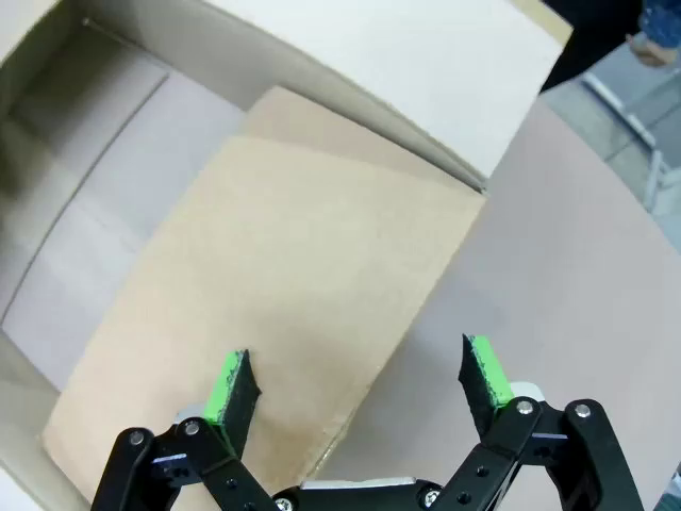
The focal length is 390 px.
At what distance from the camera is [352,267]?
0.157 m

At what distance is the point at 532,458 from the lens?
0.293ft

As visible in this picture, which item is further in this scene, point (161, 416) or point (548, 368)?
point (548, 368)

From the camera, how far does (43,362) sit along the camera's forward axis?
21.2cm

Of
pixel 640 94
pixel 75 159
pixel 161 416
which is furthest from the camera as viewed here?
pixel 640 94

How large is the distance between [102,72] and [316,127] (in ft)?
0.726

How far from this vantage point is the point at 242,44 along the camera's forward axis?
172 millimetres

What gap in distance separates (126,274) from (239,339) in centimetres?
13.4

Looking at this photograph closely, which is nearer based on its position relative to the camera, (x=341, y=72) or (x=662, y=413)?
(x=341, y=72)

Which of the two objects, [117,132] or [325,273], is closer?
[325,273]

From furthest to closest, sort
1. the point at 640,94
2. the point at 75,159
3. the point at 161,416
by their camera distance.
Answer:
the point at 640,94, the point at 75,159, the point at 161,416

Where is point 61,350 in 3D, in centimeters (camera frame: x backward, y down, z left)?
(-21.6, 6.3, 20.3)

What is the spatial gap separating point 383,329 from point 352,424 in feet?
0.397

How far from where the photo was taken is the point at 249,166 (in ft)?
0.558

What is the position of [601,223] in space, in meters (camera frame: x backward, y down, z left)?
(-0.290, -0.035, -0.228)

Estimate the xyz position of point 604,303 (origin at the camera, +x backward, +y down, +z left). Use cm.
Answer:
(-27.9, 3.6, -22.3)

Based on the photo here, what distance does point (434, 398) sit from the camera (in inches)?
9.82

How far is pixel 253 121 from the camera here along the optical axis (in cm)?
17.7

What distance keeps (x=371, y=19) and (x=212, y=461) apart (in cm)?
18.7

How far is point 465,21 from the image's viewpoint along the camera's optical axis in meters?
0.166

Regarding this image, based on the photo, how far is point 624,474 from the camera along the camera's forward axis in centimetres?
6.2

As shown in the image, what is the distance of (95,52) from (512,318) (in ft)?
1.337

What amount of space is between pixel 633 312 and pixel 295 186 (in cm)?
31.9
